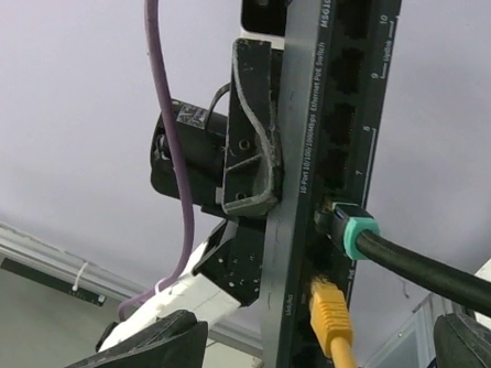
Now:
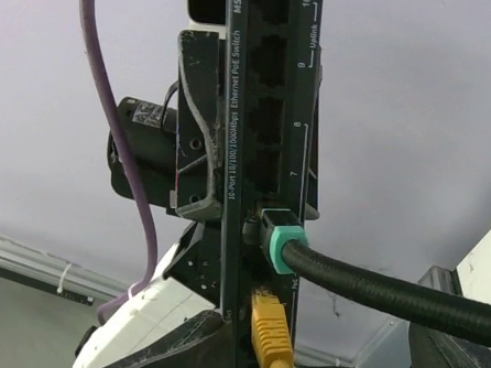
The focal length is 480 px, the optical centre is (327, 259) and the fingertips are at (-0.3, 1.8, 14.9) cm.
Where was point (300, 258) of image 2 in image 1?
[375, 246]
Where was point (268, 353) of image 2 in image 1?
[330, 330]
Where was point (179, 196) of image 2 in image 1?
[227, 193]
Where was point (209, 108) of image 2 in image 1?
[263, 111]
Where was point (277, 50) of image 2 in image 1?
[351, 61]
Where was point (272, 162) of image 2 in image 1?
[339, 161]
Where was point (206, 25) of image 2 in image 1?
[258, 35]
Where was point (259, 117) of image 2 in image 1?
[333, 120]
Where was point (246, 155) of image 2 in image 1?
[319, 154]
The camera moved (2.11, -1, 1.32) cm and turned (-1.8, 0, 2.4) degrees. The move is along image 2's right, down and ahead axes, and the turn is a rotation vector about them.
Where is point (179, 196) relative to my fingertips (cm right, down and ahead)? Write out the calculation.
In image 1: (227, 193)
Lens distortion: small
With the camera's turn undone = (227, 193) rotated by (1.8, 0, -2.4) degrees = (224, 182)
Parallax in x = 224 - 179 = 45 px
Pixels from centre = 224 - 327 = -103 px
Depth = (focal length * move right - pixels from centre * move ahead) / parallax = (480 * 2.11 - (-103) * 1.32) / 45 = (1012.8 - (-135.96)) / 45 = 1148.76 / 45 = 25.5 cm
Right of the camera = (x - centre x) * depth / focal length = (179 - 327) * 25.5 / 480 = -7.9 cm
Down from the camera = (y - centre y) * depth / focal length = (196 - 259) * 25.5 / 480 = -3.3 cm
Offset = (right, down, depth) - fingertips = (-7.9, -3.3, 25.5) - (-0.3, 1.8, 14.9) = (-7.6, -5.1, 10.6) cm
Would the fingertips close on that exact spot? no
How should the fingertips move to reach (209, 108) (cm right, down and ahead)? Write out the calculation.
In image 1: (263, 111)
Lens distortion: small
With the camera's turn undone = (263, 111) rotated by (1.8, 0, -2.4) degrees = (256, 97)
Parallax in x = 256 - 209 = 47 px
Pixels from centre = 256 - 327 = -71 px
Depth = (focal length * move right - pixels from centre * move ahead) / parallax = (480 * 2.11 - (-71) * 1.32) / 47 = (1012.8 - (-93.72)) / 47 = 1106.52 / 47 = 23.5 cm
Right of the camera = (x - centre x) * depth / focal length = (209 - 327) * 23.5 / 480 = -5.8 cm
Down from the camera = (y - centre y) * depth / focal length = (108 - 259) * 23.5 / 480 = -7.4 cm
Offset = (right, down, depth) - fingertips = (-5.8, -7.4, 23.5) - (-0.3, 1.8, 14.9) = (-5.5, -9.2, 8.6) cm
Would the fingertips close on that exact spot? no
